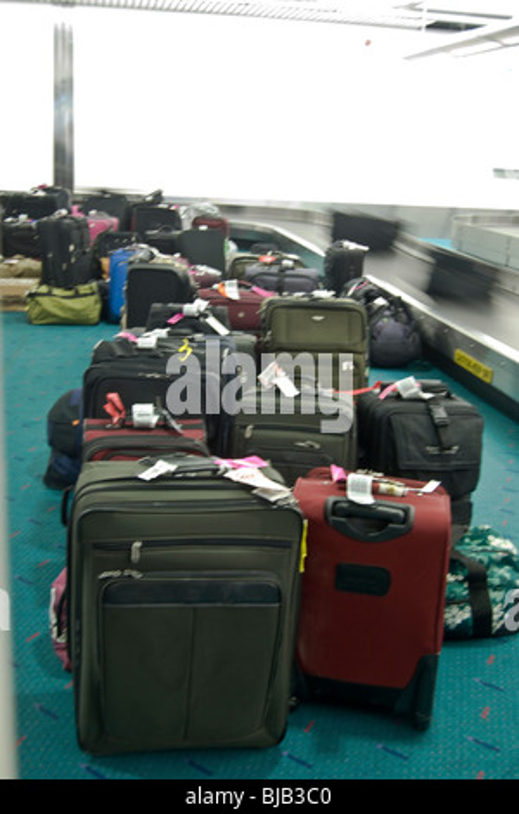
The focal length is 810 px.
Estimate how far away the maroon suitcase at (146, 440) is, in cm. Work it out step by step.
Endpoints: (82, 443), (206, 438)
True size ≈ 37.5 cm
Size in pixels = √((206 - 82)² + (443 - 438)²) = 124 px
Depth = focal length · true size / size in pixels = 810 · 37.5 / 124 = 245.0 cm
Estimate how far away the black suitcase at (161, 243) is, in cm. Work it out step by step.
Endpoints: (142, 240), (178, 240)
True size ≈ 31.9 cm
Size in pixels = 178 - 142 = 36 px
Depth = focal length · true size / size in pixels = 810 · 31.9 / 36 = 717.8 cm
